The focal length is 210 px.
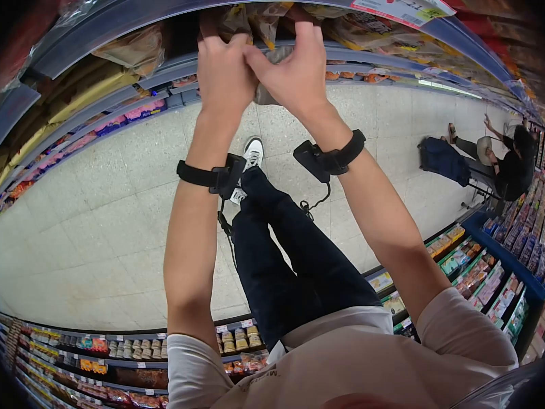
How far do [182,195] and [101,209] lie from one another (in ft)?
3.829

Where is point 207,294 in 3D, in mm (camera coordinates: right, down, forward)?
(-95, 130, 274)

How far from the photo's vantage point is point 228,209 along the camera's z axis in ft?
4.099

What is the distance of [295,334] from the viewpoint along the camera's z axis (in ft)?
1.423

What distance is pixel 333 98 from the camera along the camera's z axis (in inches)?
42.52

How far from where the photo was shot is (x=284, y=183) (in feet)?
4.051

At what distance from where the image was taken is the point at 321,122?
0.795 feet

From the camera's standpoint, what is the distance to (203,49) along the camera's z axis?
0.718 ft

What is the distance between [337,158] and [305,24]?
0.180 m

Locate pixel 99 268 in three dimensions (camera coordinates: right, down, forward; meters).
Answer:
(-1.281, 0.473, 1.094)

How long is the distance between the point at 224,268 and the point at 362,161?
1296 mm

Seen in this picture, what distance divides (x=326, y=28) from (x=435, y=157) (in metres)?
1.494

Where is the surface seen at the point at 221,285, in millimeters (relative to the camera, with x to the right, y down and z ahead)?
(-368, 581, 1400)

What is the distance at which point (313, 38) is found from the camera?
0.615 feet

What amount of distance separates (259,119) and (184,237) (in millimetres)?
934

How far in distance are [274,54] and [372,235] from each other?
0.292 metres

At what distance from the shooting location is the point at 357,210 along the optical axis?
0.972 feet

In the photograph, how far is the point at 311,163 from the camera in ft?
1.023
